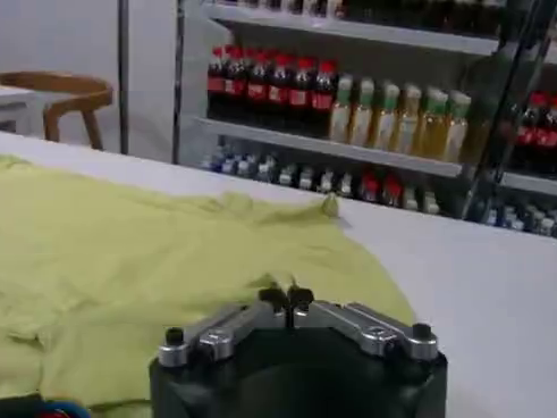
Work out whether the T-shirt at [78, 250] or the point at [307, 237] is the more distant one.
the point at [307, 237]
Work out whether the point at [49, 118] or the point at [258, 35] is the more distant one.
the point at [258, 35]
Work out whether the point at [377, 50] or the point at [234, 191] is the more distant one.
the point at [377, 50]
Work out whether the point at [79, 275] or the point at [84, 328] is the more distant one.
the point at [79, 275]
